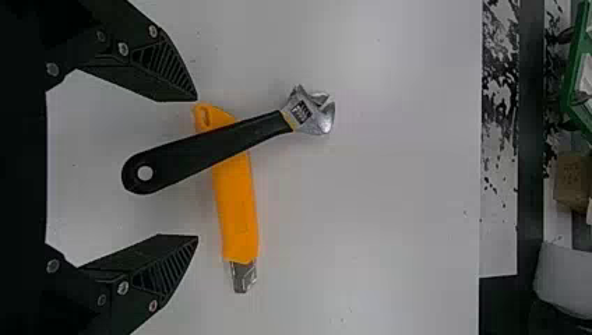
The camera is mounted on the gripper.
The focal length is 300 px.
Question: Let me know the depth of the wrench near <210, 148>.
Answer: 20.9 centimeters

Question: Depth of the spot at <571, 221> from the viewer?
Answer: 219.8 centimeters

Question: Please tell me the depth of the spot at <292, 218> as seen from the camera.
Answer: 27.7 centimeters

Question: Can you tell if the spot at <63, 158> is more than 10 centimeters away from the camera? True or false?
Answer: True

